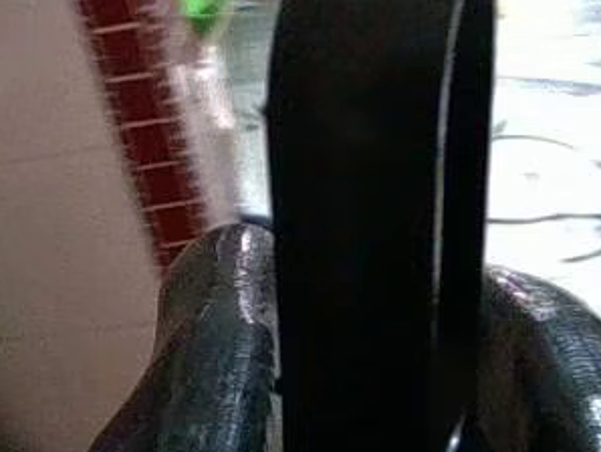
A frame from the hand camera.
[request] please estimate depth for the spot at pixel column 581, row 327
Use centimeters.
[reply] approx. 6.8 centimeters
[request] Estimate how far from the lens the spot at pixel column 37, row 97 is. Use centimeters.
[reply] approx. 86.1 centimeters
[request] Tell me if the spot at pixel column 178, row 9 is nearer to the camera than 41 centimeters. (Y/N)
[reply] N
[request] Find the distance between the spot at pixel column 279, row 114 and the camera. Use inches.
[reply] approx. 2.5 inches
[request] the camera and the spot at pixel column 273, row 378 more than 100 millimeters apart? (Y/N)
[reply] N
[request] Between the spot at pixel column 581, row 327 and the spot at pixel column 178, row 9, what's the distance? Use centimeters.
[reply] approx. 92.1 centimeters
